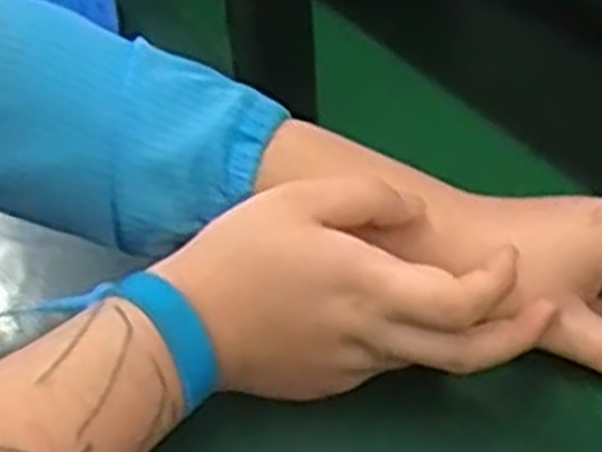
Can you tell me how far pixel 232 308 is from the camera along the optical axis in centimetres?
46.9

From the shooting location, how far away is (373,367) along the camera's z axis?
0.485 metres

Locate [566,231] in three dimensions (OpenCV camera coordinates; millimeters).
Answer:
(127, 3, 490)

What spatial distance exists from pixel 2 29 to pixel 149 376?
0.224m

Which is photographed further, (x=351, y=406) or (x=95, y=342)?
(x=351, y=406)

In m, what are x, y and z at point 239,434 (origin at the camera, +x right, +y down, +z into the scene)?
(-0.028, 0.097, 0.493)

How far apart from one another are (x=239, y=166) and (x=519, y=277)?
0.502ft

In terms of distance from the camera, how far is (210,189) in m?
0.533

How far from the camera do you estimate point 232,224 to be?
494mm

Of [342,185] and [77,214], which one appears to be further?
[77,214]

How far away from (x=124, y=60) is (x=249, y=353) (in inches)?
7.01

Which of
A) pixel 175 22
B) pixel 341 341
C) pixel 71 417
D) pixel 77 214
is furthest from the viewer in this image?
pixel 175 22

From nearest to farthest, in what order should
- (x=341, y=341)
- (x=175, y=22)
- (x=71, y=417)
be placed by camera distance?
1. (x=71, y=417)
2. (x=341, y=341)
3. (x=175, y=22)

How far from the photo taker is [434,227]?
501mm

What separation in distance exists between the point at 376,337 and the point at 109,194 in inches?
6.82

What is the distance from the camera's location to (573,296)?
491mm

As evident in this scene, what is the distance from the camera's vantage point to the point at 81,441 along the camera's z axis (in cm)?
43.2

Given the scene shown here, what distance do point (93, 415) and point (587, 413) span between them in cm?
22.2

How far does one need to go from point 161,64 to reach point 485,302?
219mm

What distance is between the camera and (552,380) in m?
0.494

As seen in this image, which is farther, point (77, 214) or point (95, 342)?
point (77, 214)

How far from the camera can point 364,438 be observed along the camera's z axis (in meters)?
0.483

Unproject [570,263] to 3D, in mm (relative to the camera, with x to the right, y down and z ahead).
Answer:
(128, 18, 487)
